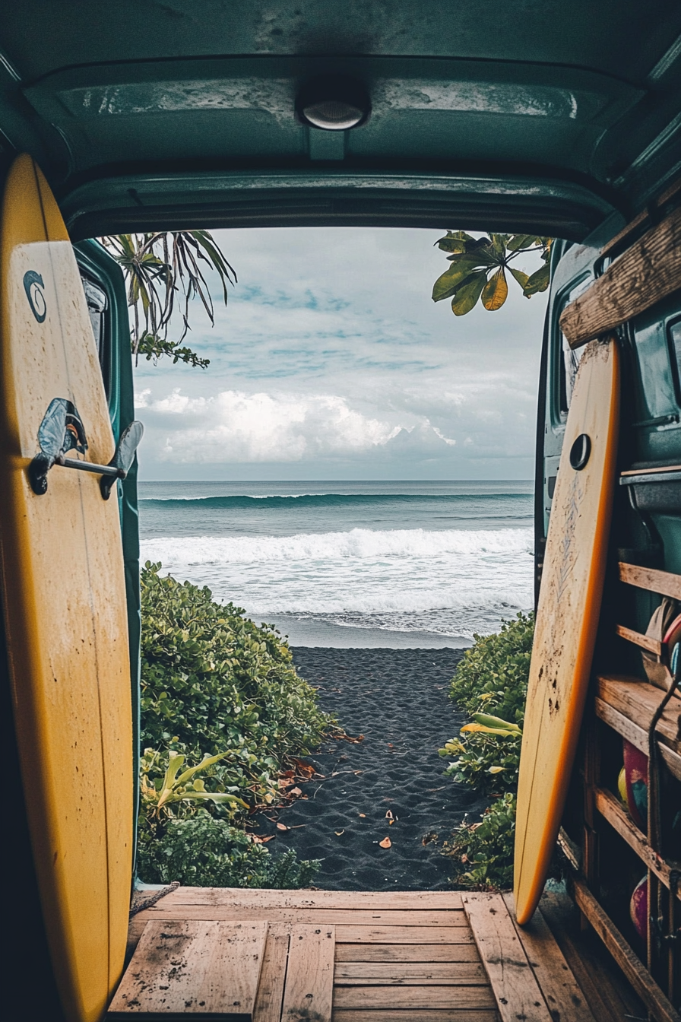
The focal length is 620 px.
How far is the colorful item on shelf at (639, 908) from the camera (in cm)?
178.0
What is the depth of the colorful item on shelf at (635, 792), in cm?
176.4
